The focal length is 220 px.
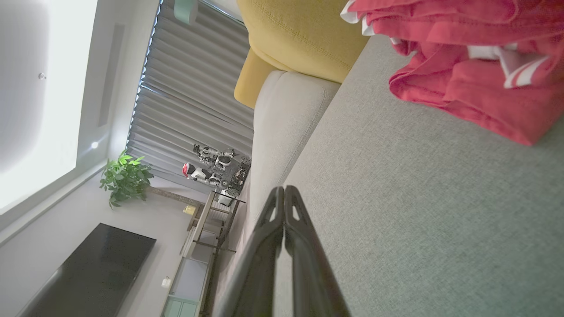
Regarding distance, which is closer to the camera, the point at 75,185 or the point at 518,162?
the point at 518,162

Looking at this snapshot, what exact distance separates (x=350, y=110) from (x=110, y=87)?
164.47 inches

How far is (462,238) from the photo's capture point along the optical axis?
13.4 centimetres

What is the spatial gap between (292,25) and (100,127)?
13.656ft

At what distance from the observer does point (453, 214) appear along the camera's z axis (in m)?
0.14

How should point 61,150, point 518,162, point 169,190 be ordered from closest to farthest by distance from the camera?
point 518,162 < point 61,150 < point 169,190

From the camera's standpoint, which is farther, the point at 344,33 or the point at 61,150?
the point at 61,150

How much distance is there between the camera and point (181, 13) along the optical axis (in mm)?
2566

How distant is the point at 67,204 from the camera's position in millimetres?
2864

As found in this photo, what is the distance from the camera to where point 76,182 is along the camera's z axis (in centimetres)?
319.7

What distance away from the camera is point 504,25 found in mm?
102

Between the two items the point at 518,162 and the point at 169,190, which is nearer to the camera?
the point at 518,162

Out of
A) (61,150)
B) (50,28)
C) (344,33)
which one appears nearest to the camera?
(344,33)

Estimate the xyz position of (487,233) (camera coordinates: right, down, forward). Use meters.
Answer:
(0.121, 0.034, 0.124)

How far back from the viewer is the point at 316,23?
45.3 cm

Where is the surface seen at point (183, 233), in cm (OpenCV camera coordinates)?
(-149.2, 86.4, 326.0)

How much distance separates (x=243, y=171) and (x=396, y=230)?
11.420 ft

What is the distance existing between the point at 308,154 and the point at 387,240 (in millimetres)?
248

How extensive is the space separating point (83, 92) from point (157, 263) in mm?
2427

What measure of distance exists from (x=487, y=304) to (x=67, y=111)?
3947mm

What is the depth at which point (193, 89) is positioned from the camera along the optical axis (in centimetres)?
353.6

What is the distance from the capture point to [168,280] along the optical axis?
251.8 cm

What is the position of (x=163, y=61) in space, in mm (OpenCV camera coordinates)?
(-1848, -1789, 3324)
